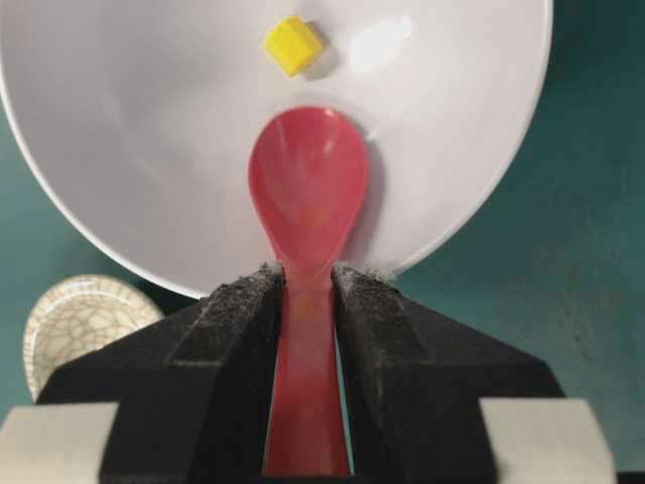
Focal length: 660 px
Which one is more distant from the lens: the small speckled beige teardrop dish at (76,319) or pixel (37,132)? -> The small speckled beige teardrop dish at (76,319) is deeper.
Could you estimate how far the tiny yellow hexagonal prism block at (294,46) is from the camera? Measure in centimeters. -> I'd say 22.3 cm.
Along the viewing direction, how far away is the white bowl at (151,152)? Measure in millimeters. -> Looks like 226 mm.
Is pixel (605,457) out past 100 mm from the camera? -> No
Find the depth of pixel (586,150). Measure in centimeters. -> About 23.4 cm from the camera.
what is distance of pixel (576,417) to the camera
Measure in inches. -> It's 3.0 in away.
